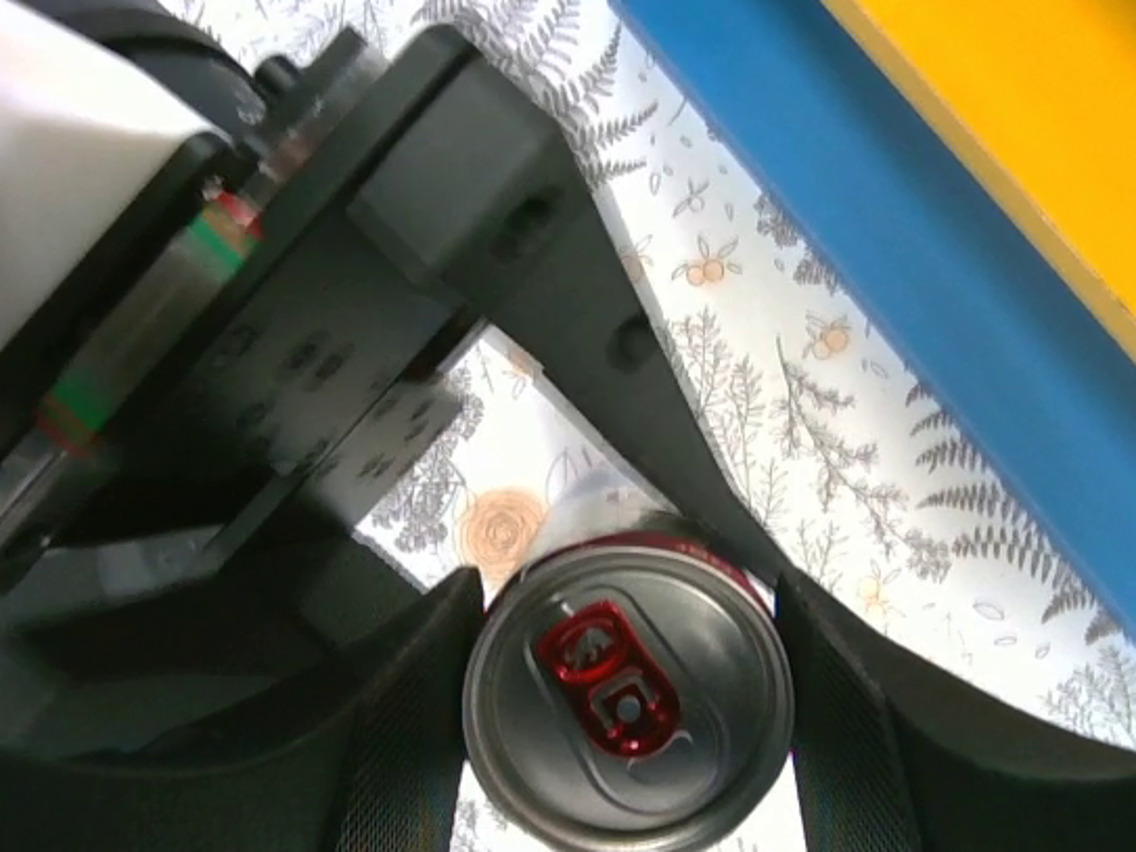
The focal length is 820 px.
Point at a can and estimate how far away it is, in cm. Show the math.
Pixel: (630, 708)
Opposite edges: (534, 833), (722, 559)
Span in the image = sqrt((722 - 534)**2 + (833 - 559)**2) = 332 px
Physical span ~ 5.1 cm
Depth = focal length * physical span / span in the image = 820 * 5.1 / 332 = 12.6 cm
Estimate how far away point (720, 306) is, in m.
0.36
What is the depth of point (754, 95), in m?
0.36
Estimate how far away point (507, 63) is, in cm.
37.7
